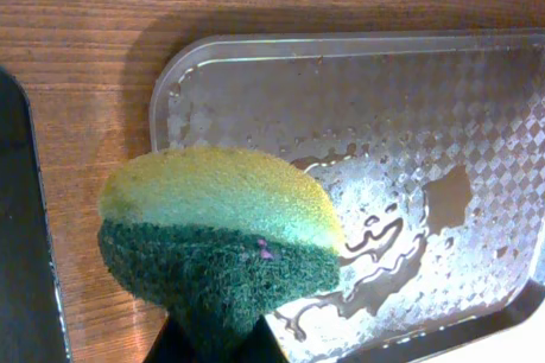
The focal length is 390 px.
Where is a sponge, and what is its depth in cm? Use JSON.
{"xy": [219, 229], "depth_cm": 7.6}
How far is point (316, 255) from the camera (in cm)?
7.9
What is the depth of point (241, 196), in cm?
7.8
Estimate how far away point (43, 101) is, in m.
0.223
